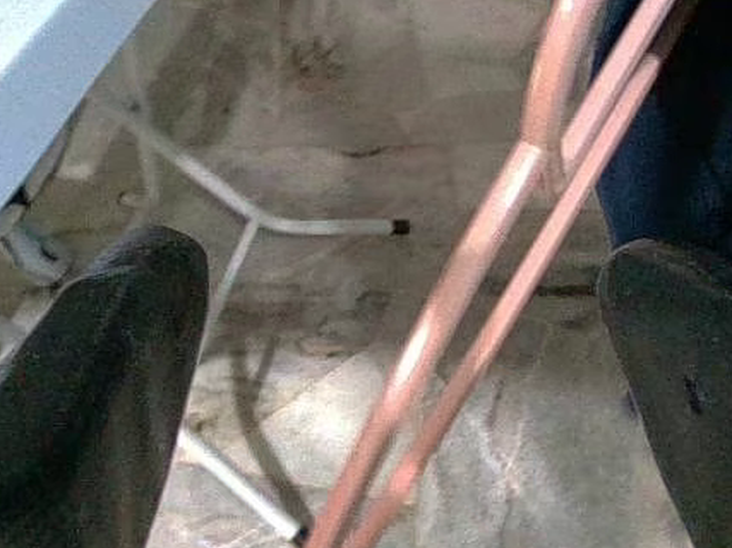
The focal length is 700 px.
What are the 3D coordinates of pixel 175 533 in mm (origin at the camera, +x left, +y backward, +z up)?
(252, -948, -343)

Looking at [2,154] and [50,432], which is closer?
[50,432]

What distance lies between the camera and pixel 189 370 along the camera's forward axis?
92 mm

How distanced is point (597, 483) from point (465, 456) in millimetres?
160

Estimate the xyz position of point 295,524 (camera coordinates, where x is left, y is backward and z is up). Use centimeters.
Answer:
(8.6, -88.3, -30.8)

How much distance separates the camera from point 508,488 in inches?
34.53

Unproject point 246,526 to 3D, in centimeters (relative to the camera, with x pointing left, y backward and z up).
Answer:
(15.6, -92.9, -32.7)

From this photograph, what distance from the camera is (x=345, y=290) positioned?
1.092m

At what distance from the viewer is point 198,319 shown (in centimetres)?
9.4

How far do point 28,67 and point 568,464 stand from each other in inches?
30.04

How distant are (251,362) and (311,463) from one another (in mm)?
191

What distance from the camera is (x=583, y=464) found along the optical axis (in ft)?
2.852

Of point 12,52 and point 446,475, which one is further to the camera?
point 446,475

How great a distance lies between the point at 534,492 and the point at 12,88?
2.464ft

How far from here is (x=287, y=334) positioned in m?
1.074

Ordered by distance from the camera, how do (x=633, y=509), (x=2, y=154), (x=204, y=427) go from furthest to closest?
1. (x=204, y=427)
2. (x=633, y=509)
3. (x=2, y=154)

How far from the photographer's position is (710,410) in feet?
0.252

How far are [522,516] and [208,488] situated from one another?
416 millimetres

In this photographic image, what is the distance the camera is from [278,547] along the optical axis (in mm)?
905

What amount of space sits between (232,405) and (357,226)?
326 millimetres

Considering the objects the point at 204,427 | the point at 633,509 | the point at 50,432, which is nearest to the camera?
the point at 50,432

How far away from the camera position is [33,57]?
319 mm
